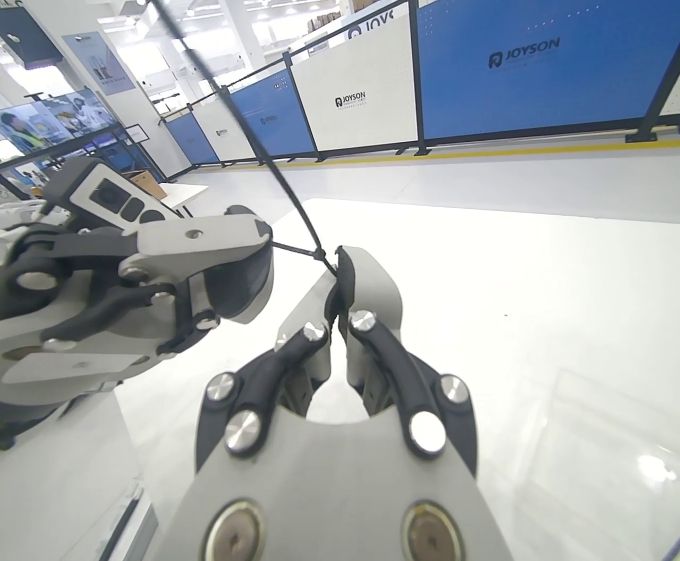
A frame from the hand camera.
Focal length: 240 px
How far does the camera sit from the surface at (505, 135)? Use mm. 1659 mm
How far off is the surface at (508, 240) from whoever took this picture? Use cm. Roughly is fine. 36 cm
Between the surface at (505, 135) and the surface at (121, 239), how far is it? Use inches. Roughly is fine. 84 in
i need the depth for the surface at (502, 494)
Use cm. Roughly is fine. 18 cm
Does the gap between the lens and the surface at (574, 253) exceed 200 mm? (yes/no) Yes
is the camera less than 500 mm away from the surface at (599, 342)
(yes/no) Yes
